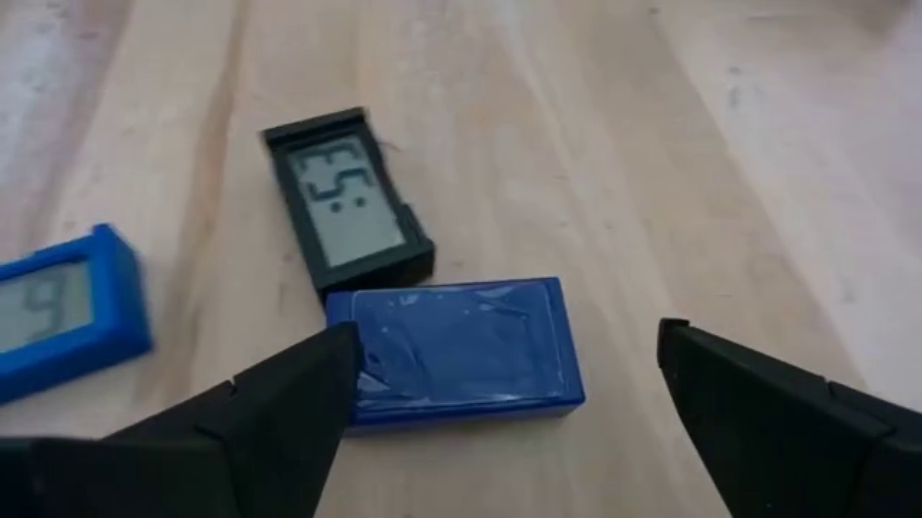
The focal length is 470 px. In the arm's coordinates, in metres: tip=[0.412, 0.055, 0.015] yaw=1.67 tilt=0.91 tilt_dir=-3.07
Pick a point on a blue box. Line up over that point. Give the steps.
Blue box: pixel (458, 350)
Going straight down, the gripper lands at: (505, 349)
Gap right in the image: about -0.012 m
Gap up in the image: about -0.001 m
Image right, in the arm's axes = (cos(yaw), sin(yaw)) = (cos(1.67), sin(1.67)) = (-0.099, 0.995)
Image up, in the arm's axes = (-sin(yaw), cos(yaw)) = (-0.995, -0.099)
Move = gap right * image right + gap up * image up = -0.012 * (-0.099, 0.995) + (-0.001) * (-0.995, -0.099) = (0.002, -0.012) m
New position = tip + move = (0.412, 0.055) + (0.002, -0.012) = (0.414, 0.043) m
Distance to move = sqrt(0.002^2 + (-0.012)^2) = 0.012 m
Lined up already (within 0.02 m)? 0.012 < 0.02, so yes
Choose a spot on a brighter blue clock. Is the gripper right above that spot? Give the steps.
Brighter blue clock: pixel (65, 308)
Going straight down, the gripper lands at: (505, 349)
Gap right in the image: about -0.110 m
Gap up in the image: about 0.008 m
Image right, in the arm's axes = (cos(yaw), sin(yaw)) = (cos(1.67), sin(1.67)) = (-0.099, 0.995)
Image up, in the arm's axes = (-sin(yaw), cos(yaw)) = (-0.995, -0.099)
Move = gap right * image right + gap up * image up = -0.110 * (-0.099, 0.995) + 0.008 * (-0.995, -0.099) = (0.003, -0.110) m
New position = tip + move = (0.412, 0.055) + (0.003, -0.110) = (0.415, -0.055) m
Distance to move = sqrt(0.003^2 + (-0.110)^2) = 0.110 m
Lined up (within 0.02 m)? 0.110 >= 0.02, so no
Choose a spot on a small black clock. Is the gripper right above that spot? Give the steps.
Small black clock: pixel (347, 197)
Going straight down, the gripper lands at: (505, 349)
Gap right in the image: about -0.045 m
Gap up in the image: about 0.046 m
Image right, in the arm's axes = (cos(yaw), sin(yaw)) = (cos(1.67), sin(1.67)) = (-0.099, 0.995)
Image up, in the arm's axes = (-sin(yaw), cos(yaw)) = (-0.995, -0.099)
Move = gap right * image right + gap up * image up = -0.045 * (-0.099, 0.995) + 0.046 * (-0.995, -0.099) = (-0.041, -0.049) m
New position = tip + move = (0.412, 0.055) + (-0.041, -0.049) = (0.371, 0.006) m
Distance to move = sqrt((-0.041)^2 + (-0.049)^2) = 0.064 m
Lined up (within 0.02 m)? 0.064 >= 0.02, so no
